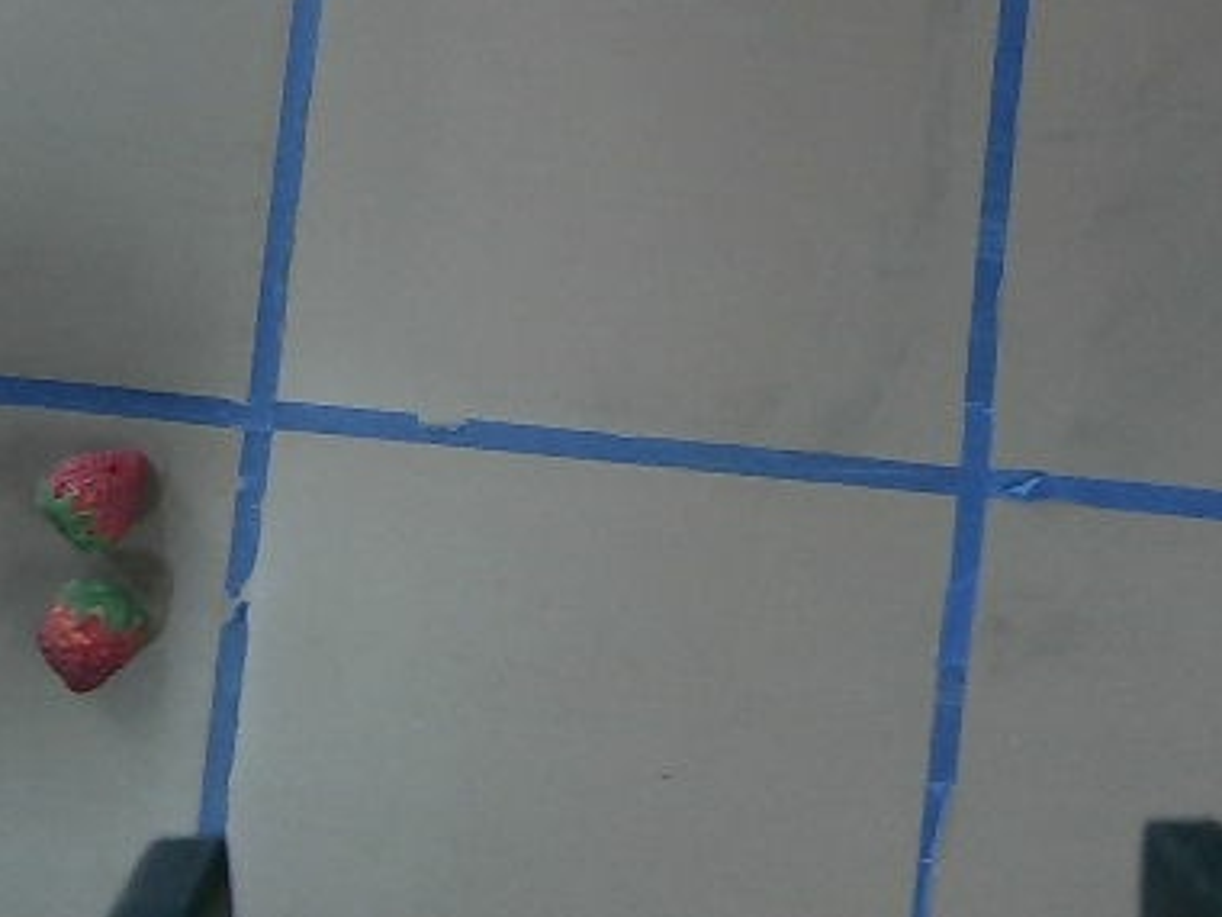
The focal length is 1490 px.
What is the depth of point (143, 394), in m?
0.51
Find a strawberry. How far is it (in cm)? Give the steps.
Position in the image: (91, 635)
Edges: (49, 665), (129, 595)
Apparent size = √((129 - 49)² + (665 - 595)²) = 106 px
True size ≈ 3.3 cm
Distance = focal length × true size / apparent size = 1490 × 3.3 / 106 = 46.4 cm
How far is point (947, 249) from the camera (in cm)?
50.6
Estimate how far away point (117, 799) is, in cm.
50.5
